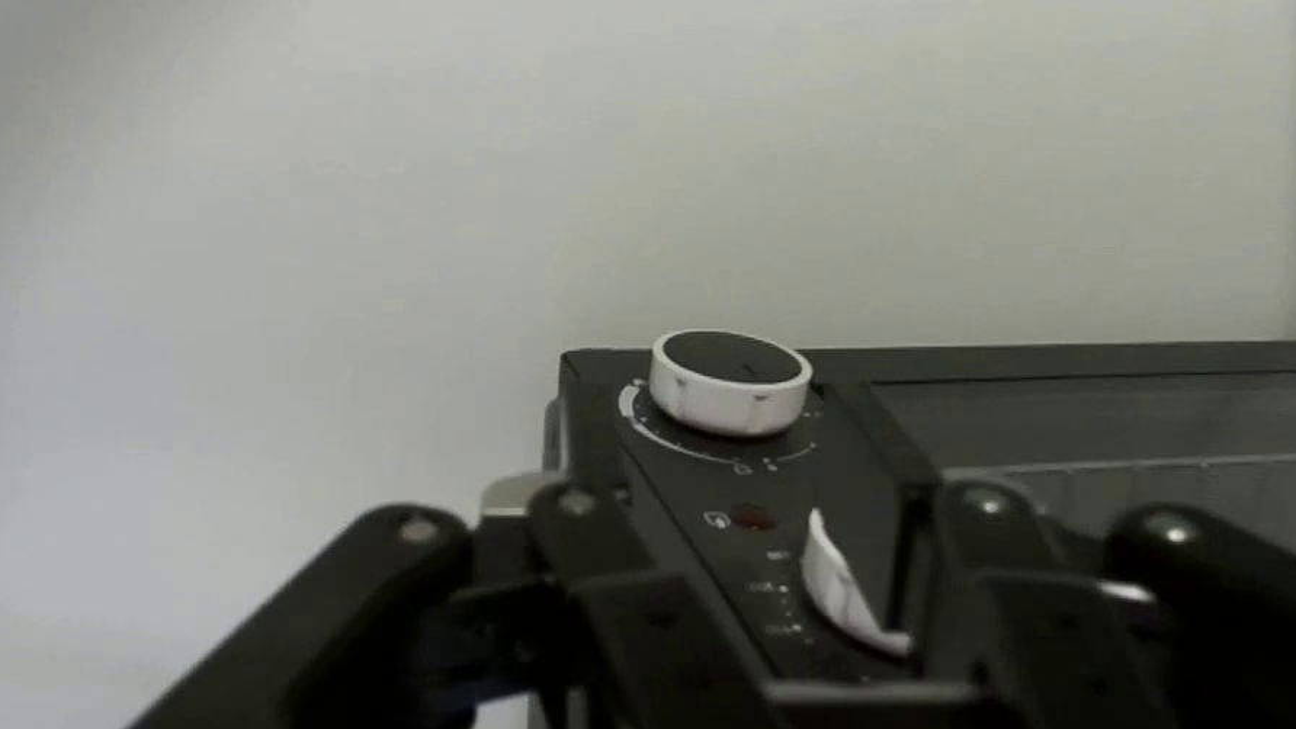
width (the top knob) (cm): 3.9
